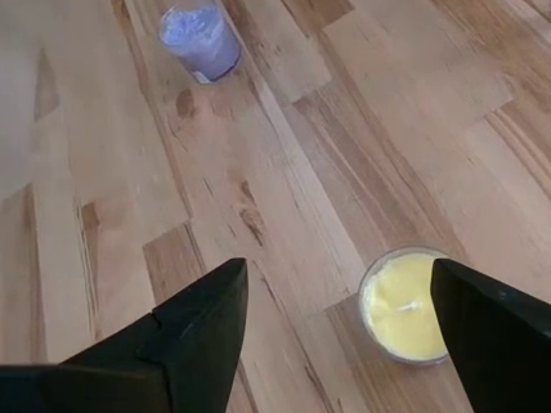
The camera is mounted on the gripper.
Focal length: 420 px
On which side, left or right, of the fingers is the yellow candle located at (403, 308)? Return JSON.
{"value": "right"}

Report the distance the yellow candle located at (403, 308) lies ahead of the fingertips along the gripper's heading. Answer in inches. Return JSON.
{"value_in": 2.5}

